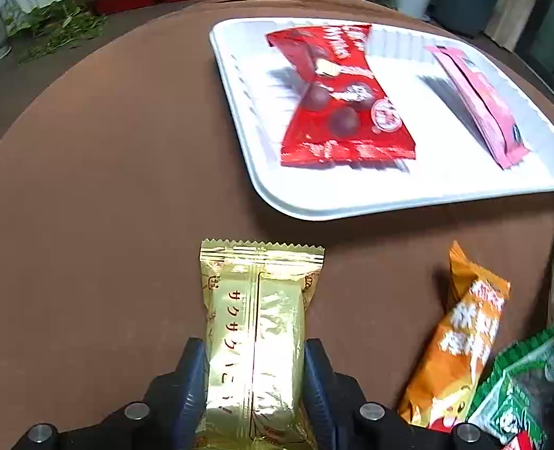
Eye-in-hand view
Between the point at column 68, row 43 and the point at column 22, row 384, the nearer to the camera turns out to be the point at column 22, row 384.
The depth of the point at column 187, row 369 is 8.7 centimeters.
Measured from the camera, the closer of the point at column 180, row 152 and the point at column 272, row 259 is the point at column 272, row 259.
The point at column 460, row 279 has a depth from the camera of 15.0 centimeters.
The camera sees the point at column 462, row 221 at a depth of 19.5 centimeters.
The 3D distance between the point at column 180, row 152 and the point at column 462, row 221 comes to 18.8 centimeters.
